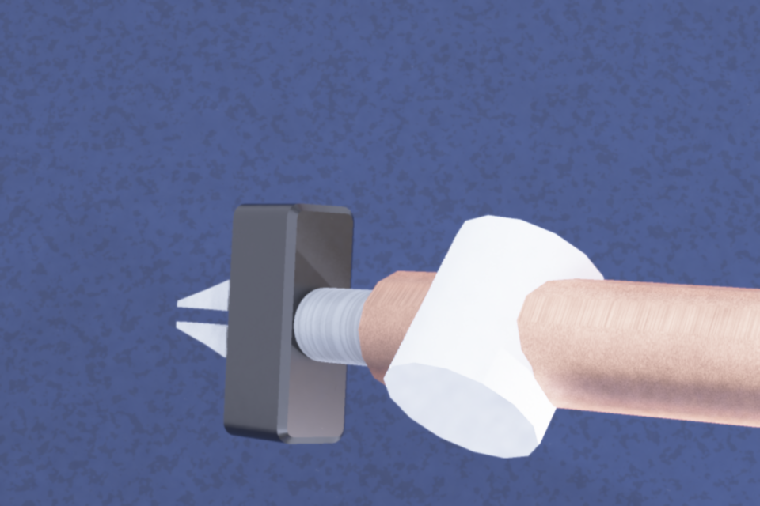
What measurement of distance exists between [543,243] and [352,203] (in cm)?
152.7

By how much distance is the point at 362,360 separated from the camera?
3.587 ft

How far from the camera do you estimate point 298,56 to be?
2.634m

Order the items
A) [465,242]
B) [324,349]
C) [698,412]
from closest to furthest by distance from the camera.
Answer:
1. [698,412]
2. [465,242]
3. [324,349]

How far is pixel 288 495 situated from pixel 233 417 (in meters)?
1.202

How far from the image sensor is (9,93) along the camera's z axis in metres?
2.605

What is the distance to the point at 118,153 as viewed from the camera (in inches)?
100.92

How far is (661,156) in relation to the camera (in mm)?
2566

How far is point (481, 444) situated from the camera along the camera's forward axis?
1.032 m

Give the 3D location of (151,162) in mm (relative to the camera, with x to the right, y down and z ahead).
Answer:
(-279, -111, 2558)

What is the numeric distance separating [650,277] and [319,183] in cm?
41.5

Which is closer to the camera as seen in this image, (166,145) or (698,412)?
(698,412)

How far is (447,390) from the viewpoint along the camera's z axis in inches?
39.21

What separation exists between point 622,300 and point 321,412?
23.4 centimetres

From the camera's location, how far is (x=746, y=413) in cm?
93.8

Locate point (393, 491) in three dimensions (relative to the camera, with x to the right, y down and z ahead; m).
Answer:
(0.015, 0.268, 2.351)

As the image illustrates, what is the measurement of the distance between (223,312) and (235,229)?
1.299 meters

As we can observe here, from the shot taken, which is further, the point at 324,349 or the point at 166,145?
the point at 166,145

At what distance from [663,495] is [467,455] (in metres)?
0.224

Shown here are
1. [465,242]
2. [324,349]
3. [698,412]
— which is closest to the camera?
[698,412]

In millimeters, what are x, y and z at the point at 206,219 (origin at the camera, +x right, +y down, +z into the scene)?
(-209, -40, 2519)

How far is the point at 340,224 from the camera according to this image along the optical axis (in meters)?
1.148

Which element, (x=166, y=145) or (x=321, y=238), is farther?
(x=166, y=145)
